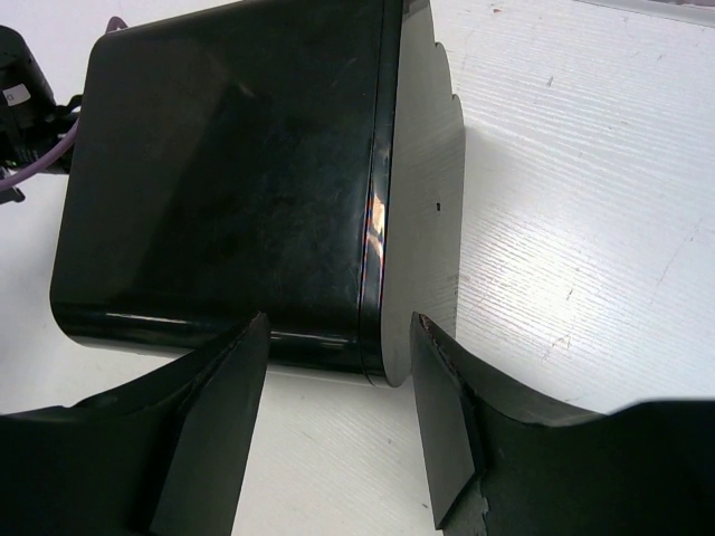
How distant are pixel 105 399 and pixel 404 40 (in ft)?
0.57

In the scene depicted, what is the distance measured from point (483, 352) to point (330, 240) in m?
0.19

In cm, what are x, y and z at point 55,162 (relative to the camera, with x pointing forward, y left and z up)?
(37.9, 26.5, 9.8)

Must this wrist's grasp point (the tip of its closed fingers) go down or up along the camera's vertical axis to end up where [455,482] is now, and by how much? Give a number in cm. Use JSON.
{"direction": "down", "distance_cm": 2.4}

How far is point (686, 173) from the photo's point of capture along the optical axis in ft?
0.96

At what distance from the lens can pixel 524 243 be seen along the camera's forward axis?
12.75 inches

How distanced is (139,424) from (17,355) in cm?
58.9

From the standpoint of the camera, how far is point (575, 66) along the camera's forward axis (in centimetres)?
32.9

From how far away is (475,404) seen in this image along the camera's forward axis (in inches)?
2.98

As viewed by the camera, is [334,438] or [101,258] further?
[334,438]

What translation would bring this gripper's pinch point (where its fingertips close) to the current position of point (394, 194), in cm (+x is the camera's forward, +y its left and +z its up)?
(2.7, -2.1, 4.9)

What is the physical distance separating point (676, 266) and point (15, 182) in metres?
0.51

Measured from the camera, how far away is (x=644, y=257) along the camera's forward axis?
0.29 metres

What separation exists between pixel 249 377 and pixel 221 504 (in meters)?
0.03

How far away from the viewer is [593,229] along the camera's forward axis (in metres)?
0.31

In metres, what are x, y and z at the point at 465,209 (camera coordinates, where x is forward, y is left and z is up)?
(0.344, -0.084, 0.051)

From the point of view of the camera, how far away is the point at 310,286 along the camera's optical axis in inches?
6.97

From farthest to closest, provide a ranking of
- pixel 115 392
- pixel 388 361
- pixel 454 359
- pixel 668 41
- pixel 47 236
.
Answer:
pixel 47 236
pixel 668 41
pixel 388 361
pixel 454 359
pixel 115 392

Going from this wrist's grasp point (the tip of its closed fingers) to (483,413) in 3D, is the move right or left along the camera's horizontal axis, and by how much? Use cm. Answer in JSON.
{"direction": "right", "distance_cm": 2.6}

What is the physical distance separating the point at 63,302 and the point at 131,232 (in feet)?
0.18

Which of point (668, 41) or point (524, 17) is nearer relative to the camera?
point (668, 41)

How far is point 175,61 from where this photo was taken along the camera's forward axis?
22.4cm

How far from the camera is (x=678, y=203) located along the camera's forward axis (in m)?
0.29

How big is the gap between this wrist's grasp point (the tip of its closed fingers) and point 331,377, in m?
0.05

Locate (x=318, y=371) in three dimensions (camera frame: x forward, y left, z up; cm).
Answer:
(18.9, 1.7, -4.2)

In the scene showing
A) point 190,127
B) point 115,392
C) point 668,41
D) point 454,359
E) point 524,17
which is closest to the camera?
point 115,392

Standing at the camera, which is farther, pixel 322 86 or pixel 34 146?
pixel 34 146
